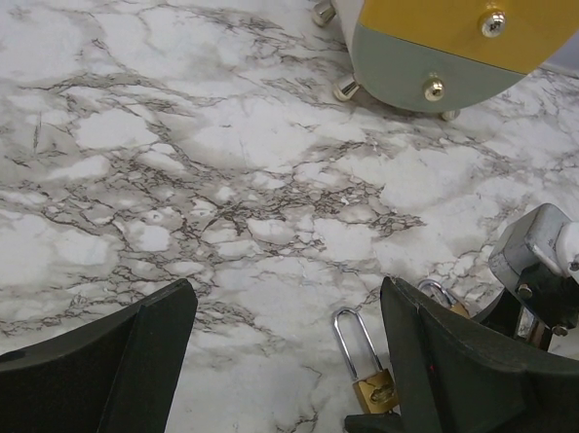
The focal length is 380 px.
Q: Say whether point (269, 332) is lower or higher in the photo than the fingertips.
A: lower
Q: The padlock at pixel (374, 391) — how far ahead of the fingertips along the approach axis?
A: approximately 0.9 centimetres
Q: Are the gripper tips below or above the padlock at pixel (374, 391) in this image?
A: above
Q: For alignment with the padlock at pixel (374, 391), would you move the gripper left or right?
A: right
